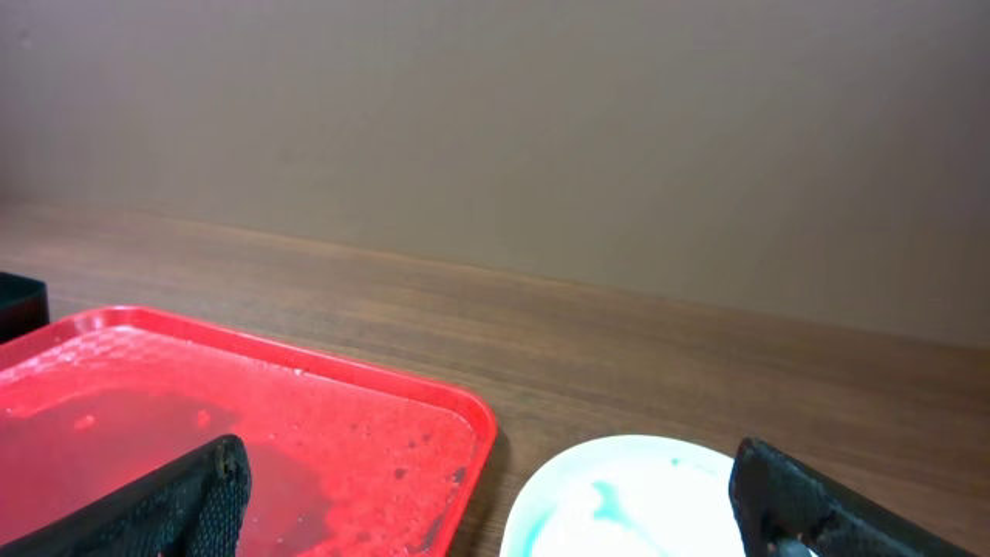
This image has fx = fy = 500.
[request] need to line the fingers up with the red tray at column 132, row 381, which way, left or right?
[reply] left
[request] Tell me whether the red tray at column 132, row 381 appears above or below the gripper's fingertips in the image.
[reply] above
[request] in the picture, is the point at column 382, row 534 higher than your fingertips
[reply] no
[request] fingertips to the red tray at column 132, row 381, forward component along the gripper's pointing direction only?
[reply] 25.0 cm
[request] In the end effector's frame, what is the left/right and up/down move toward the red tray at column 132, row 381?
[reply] 28.6 cm to the left / 16.8 cm down
